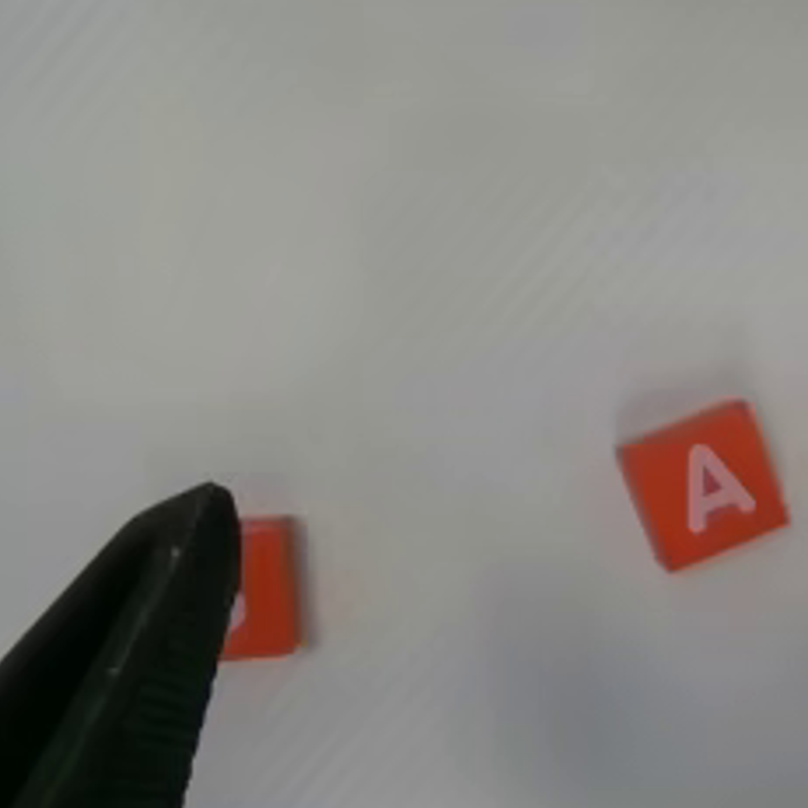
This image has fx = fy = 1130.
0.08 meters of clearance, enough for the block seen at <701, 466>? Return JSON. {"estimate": true}
